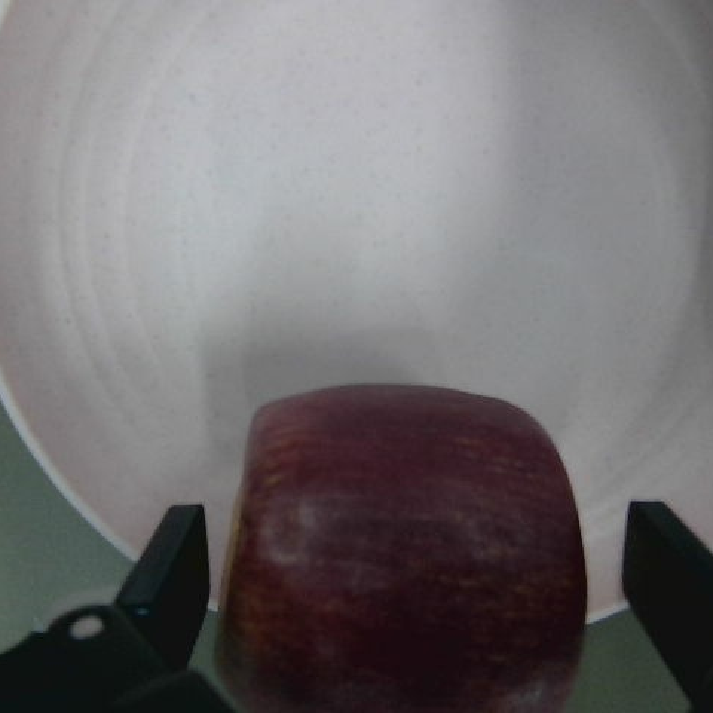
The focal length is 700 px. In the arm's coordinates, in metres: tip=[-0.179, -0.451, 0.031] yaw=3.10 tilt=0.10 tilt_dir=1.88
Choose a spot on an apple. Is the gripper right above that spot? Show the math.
Apple: at (406, 572)
Where the gripper would land: (414, 522)
Offset right in the picture ≈ -0.005 m
Offset up in the picture ≈ 0.018 m (measured in the arm's xy plane; from this camera angle, the point appears below the landing spot)
Picture right, in the arm's axes = (cos(yaw), sin(yaw)) = (cos(3.10), sin(3.10)) = (-0.999, 0.042)
Picture up, in the arm's axes = (-sin(yaw), cos(yaw)) = (-0.042, -0.999)
Move = offset right × picture right + offset up × picture up = -0.005 × (-0.999, 0.042) + 0.018 × (-0.042, -0.999) = (0.004, -0.018) m
Goal = tip + move = (-0.179, -0.451) + (0.004, -0.018) = (-0.175, -0.469) m
Distance to move = √(0.004² + (-0.018)²) = 0.018 m
Lined up (within 0.02 m)? 0.018 < 0.02, so yes
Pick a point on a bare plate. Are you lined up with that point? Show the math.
Bare plate: at (230, 207)
Where the gripper would land: (414, 522)
Offset right in the picture ≈ -0.041 m
Offset up in the picture ≈ 0.070 m
Picture right, in the arm's axes = (cos(yaw), sin(yaw)) = (cos(3.10), sin(3.10)) = (-0.999, 0.042)
Picture up, in the arm's axes = (-sin(yaw), cos(yaw)) = (-0.042, -0.999)
Move = offset right × picture right + offset up × picture up = -0.041 × (-0.999, 0.042) + 0.070 × (-0.042, -0.999) = (0.038, -0.072) m
Goal = tip + move = (-0.179, -0.451) + (0.038, -0.072) = (-0.141, -0.523) m
Distance to move = √(0.038² + (-0.072)²) = 0.081 m
Lined up (within 0.02 m)? 0.081 ≥ 0.02, so no
